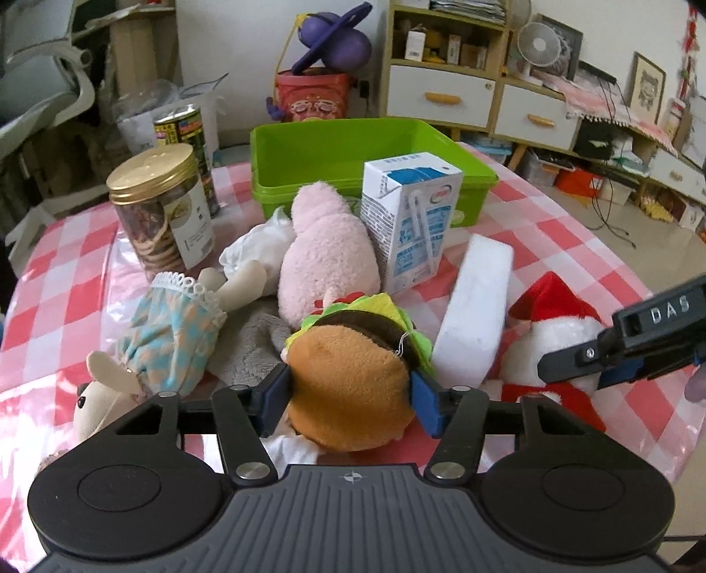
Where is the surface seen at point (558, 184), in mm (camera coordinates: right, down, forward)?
(890, -493, 1158)

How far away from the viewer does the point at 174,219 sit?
0.234 metres

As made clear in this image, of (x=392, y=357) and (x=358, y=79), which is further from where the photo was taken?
(x=358, y=79)

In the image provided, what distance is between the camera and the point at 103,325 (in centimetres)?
23.7

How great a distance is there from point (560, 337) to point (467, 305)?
0.208 ft

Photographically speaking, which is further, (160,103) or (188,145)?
(160,103)

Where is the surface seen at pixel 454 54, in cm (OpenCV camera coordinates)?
(36.3, -86.3, 89.0)

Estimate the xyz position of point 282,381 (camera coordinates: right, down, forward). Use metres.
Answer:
(-0.028, 0.033, 0.128)

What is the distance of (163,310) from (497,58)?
1194 mm

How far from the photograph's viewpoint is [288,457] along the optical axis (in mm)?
138

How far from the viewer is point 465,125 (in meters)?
0.977

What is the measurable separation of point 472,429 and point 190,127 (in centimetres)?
33.9

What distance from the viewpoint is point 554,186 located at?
1183 millimetres

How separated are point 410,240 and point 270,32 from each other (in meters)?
1.231

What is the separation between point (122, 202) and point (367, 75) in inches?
45.58

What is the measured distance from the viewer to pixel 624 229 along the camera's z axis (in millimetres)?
1026

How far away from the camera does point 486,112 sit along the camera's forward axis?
36.78 inches

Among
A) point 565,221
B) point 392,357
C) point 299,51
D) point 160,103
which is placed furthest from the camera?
point 299,51

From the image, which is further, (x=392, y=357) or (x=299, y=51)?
(x=299, y=51)

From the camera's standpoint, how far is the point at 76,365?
0.206 m

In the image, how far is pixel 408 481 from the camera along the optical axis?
5.7 cm

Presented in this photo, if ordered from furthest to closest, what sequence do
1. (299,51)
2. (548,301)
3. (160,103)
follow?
1. (299,51)
2. (160,103)
3. (548,301)

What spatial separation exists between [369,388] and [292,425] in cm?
4.8
